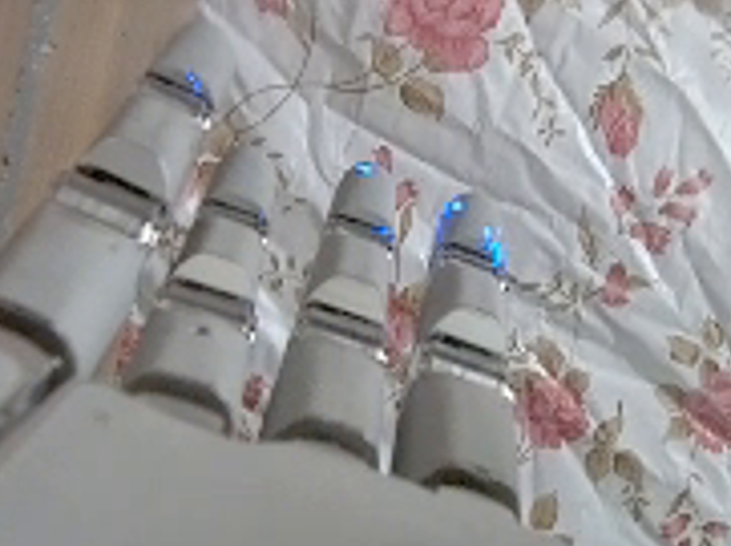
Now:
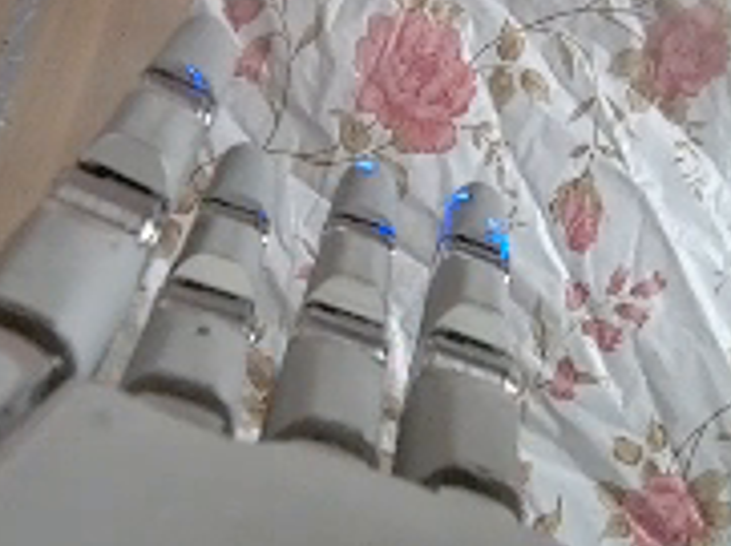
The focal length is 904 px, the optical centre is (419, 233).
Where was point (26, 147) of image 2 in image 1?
[70, 81]
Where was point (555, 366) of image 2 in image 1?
[606, 272]
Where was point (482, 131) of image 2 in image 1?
[514, 43]
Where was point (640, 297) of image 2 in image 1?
[686, 195]
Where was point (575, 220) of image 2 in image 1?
[615, 124]
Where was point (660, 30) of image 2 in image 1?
out of view
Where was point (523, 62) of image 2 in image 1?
out of view
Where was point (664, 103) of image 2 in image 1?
out of view
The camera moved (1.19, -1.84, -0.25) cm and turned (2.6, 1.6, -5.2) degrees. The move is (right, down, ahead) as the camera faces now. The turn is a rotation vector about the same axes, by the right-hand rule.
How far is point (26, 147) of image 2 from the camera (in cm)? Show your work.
Match in image 1: (70, 81)
Lens distortion: small, but non-square pixels can throw off triangulation
Depth ≈ 31.7 cm
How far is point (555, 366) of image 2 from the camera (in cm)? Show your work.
Match in image 1: (606, 272)
Lens distortion: small, but non-square pixels can throw off triangulation
Depth ≈ 56.7 cm
